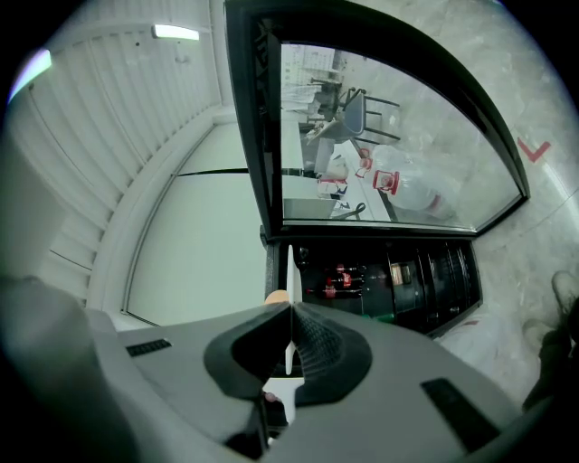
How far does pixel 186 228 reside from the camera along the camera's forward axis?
1.12 meters

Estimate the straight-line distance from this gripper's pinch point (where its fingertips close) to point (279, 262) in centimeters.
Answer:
25.7

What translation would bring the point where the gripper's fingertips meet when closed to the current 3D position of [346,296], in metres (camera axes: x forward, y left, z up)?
(0.445, -0.255, -0.232)

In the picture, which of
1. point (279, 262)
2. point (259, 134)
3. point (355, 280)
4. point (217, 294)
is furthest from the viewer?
point (217, 294)

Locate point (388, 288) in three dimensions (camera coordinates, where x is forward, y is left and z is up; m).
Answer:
(0.567, -0.484, -0.283)

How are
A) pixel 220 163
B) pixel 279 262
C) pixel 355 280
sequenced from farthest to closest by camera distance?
pixel 220 163
pixel 355 280
pixel 279 262

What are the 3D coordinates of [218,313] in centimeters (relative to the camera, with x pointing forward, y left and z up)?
(82.6, 51.7, -58.0)

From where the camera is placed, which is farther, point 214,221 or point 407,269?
point 214,221

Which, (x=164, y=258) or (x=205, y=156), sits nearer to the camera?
(x=164, y=258)

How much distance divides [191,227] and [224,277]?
2.013 ft

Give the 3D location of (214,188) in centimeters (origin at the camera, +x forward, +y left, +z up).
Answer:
(140.0, 86.4, 49.5)

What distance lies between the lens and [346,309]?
0.54m

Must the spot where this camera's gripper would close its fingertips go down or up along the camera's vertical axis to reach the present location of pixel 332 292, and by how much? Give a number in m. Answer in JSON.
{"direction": "down", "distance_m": 0.213}

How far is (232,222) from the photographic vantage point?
3.992 feet

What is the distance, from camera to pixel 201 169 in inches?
60.67

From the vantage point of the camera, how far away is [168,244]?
3.342ft

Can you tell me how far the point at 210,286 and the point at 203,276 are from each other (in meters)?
0.10

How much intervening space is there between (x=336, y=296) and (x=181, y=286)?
112.3 cm

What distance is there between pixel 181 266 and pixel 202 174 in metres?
1.19

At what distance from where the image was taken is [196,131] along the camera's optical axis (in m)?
1.82

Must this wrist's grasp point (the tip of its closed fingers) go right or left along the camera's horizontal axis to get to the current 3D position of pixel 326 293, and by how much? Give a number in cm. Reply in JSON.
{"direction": "right", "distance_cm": 16.2}

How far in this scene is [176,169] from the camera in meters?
1.48

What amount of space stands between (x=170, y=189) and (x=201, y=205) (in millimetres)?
628

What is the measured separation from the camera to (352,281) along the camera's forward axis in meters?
0.54

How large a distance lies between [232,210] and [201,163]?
1.06 m

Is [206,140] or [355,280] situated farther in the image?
[206,140]

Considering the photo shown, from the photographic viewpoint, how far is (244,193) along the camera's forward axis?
4.630 feet
